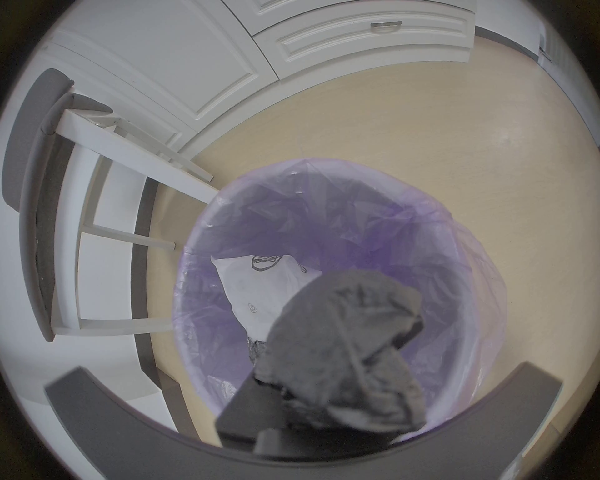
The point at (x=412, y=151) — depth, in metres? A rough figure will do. I'd say 0.29 metres.
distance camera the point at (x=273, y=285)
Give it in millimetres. Looks like 119 millimetres.
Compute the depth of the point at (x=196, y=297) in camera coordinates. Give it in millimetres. Around 143 millimetres.
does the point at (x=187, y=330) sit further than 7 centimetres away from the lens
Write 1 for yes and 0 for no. 1
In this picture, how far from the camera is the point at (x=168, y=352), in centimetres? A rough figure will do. Its depth is about 51 centimetres.
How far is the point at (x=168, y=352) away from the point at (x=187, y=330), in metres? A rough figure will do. That's roughly 0.74 metres.
